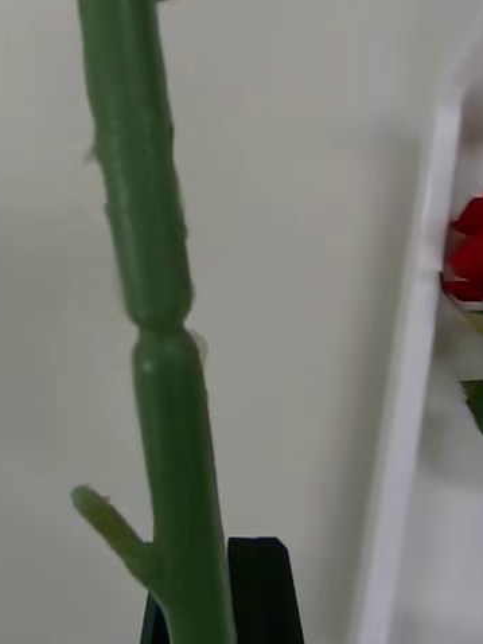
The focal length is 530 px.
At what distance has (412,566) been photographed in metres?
0.271

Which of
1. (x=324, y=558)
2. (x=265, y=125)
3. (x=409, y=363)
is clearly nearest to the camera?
(x=409, y=363)

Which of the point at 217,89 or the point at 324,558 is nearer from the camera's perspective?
the point at 324,558

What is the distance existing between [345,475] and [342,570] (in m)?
0.049

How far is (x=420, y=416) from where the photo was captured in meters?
0.252

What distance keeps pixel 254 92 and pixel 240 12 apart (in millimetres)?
65

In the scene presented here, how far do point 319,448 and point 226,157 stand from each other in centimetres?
19.0

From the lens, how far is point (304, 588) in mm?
294

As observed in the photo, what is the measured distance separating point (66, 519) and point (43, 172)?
24.5cm

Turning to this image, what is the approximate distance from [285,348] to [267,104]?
0.527 ft

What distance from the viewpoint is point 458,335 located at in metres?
0.282

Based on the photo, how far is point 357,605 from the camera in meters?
0.286

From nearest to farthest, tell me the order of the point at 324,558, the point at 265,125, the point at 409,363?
1. the point at 409,363
2. the point at 324,558
3. the point at 265,125

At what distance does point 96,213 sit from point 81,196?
0.063 ft

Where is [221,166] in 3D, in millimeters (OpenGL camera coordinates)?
(-13, 103, -343)

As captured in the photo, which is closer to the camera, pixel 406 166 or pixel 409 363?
pixel 409 363

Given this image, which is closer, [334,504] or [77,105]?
[334,504]

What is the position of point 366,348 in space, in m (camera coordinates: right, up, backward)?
(0.070, -0.015, -0.302)

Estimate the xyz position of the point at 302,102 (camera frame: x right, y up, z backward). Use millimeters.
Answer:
(39, 141, -333)

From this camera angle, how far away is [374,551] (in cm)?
25.0

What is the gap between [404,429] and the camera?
25.3 centimetres

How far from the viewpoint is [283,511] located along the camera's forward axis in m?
0.303

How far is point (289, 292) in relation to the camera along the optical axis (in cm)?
31.9
